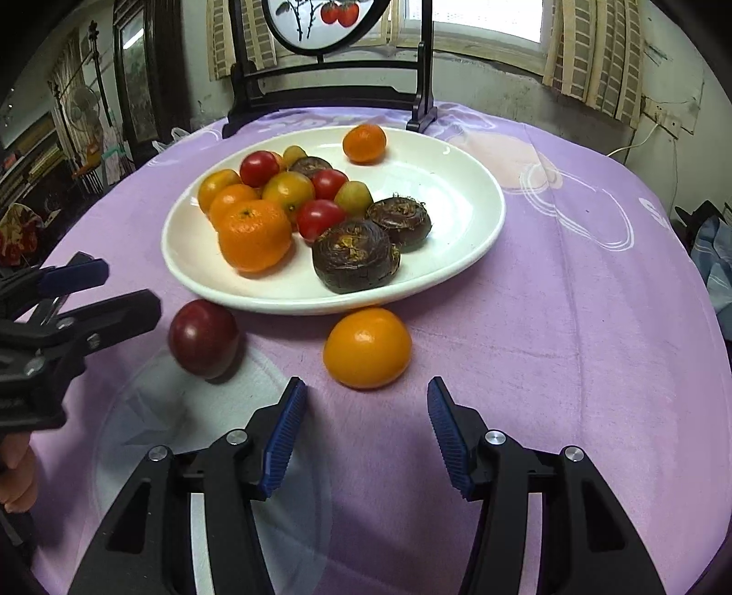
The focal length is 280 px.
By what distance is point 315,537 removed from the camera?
88 mm

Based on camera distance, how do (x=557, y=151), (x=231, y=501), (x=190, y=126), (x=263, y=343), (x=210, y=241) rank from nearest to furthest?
(x=231, y=501) → (x=263, y=343) → (x=210, y=241) → (x=557, y=151) → (x=190, y=126)

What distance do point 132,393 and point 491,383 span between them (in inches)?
8.12

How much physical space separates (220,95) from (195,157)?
1160 millimetres

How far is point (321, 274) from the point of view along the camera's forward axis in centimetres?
14.4

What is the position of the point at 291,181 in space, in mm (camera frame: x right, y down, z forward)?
(-50, -86, 167)

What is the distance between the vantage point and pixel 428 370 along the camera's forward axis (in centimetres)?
13.4

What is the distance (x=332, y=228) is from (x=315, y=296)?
0.038m

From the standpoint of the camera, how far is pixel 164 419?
115 mm

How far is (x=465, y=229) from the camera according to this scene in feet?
0.583

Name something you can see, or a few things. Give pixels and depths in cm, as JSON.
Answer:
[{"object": "dark red fruit", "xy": [204, 339], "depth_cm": 11.1}, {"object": "orange fruit", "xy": [367, 348], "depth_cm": 11.1}]

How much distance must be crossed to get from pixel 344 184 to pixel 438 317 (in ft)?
0.354

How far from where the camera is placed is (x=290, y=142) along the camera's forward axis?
257 mm

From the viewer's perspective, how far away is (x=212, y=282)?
152 millimetres

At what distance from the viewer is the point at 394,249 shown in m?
0.145

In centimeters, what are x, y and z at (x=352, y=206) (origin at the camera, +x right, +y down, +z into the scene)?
(-1.0, -6.8, 17.4)

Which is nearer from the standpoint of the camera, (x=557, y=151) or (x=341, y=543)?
(x=341, y=543)

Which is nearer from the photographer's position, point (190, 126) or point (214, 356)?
point (214, 356)
